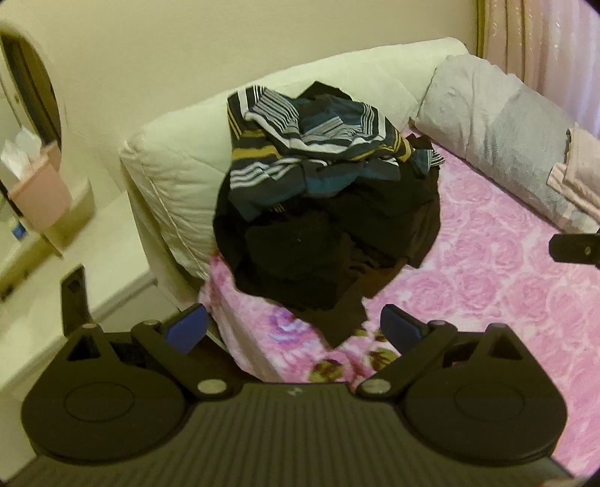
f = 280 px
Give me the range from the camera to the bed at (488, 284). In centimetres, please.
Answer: Roughly 45.2 centimeters from the viewpoint.
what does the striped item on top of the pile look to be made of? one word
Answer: fabric
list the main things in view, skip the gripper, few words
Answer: bed, pile of clothes, pillow, tissue box, phone, mirror, curtain
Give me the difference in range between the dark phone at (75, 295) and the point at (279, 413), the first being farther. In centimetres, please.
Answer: Roughly 44.2 centimeters farther from the camera.
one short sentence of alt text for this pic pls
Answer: A gripper faces a bed with a pile of dark and striped clothes on a pink floral sheet.
